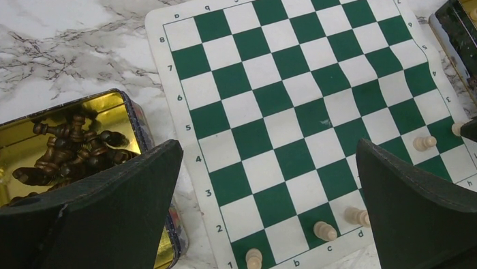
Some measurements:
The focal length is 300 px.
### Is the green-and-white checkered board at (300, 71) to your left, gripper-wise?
No

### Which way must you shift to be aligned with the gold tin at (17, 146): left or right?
Left

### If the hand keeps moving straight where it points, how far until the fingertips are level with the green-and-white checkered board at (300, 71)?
18.0 cm

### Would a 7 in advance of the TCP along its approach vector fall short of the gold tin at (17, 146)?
No

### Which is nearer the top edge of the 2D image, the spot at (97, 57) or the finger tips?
The spot at (97, 57)

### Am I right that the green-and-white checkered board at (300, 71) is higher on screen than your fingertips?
Yes

